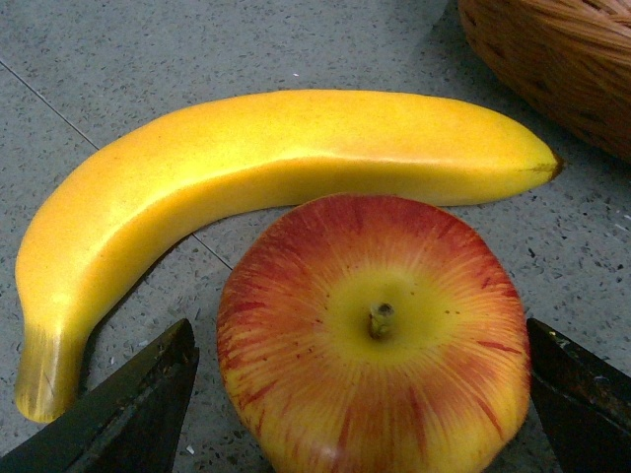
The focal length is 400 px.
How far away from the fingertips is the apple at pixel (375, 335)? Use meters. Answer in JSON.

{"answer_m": 0.027}

